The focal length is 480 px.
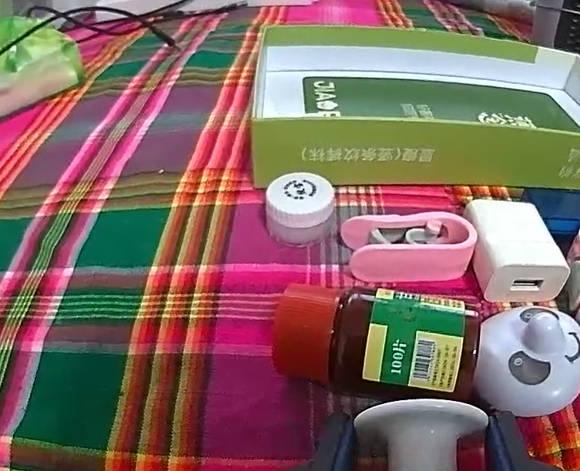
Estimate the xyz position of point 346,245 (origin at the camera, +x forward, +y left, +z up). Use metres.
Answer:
(0.183, -0.022, -0.004)

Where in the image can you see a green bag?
(18, 74)

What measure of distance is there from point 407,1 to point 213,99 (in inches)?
14.32

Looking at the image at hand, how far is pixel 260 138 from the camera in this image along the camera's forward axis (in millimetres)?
198

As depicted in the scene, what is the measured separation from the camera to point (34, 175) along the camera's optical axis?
0.793 feet

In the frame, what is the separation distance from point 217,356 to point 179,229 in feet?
0.222

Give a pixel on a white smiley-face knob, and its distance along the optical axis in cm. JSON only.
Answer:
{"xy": [534, 362], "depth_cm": 11.9}

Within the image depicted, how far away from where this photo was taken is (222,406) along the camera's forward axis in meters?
0.136

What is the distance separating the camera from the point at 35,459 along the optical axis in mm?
123

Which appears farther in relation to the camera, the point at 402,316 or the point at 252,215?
the point at 252,215

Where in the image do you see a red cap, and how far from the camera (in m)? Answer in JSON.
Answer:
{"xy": [304, 334], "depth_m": 0.125}

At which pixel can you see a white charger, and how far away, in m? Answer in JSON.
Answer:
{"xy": [515, 258], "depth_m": 0.152}

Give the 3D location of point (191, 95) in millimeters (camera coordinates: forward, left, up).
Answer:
(298, 68, 91)

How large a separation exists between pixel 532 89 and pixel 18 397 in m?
0.368

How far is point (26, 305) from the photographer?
171mm

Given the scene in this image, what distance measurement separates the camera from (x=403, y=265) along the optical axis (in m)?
0.166

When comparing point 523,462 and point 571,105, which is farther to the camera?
point 571,105

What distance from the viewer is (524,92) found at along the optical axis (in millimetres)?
310

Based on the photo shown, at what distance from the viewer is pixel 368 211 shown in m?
0.203

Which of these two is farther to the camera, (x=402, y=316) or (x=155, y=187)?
(x=155, y=187)

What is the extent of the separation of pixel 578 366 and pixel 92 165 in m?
0.245

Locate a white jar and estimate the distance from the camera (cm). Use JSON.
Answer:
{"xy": [300, 205], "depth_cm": 17.9}
